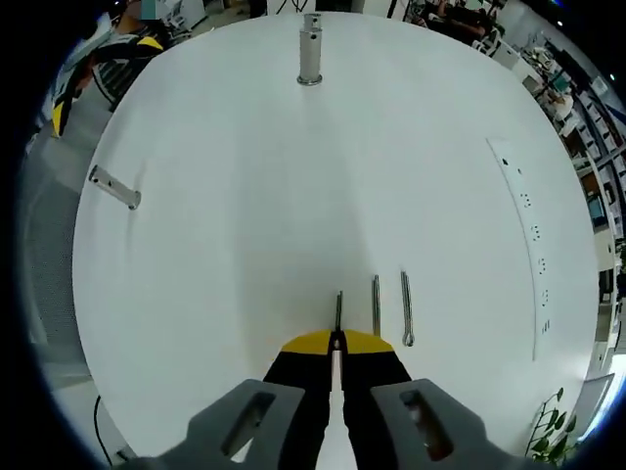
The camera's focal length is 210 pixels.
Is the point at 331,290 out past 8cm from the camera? Yes
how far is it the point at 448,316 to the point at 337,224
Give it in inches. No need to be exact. Approximately 4in
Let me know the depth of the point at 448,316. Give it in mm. Approximately 128mm
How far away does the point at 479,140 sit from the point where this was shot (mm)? Approximately 174mm
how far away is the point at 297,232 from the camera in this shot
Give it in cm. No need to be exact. Approximately 13cm
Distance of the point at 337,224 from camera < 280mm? Yes
